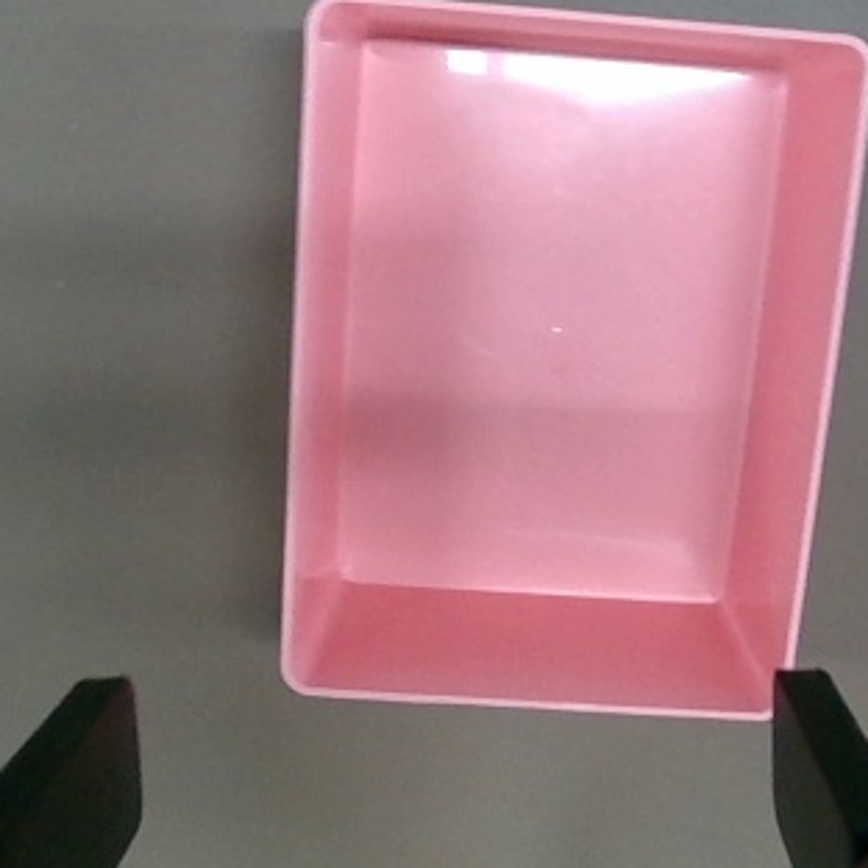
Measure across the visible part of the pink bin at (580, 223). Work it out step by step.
True size ≈ 24.6 cm
Edges: (295, 342), (834, 372)
Apparent size = √((834 − 295)² + (372 − 342)²) = 540 px
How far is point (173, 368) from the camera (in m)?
0.575
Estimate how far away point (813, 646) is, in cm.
61.5
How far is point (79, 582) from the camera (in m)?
0.595
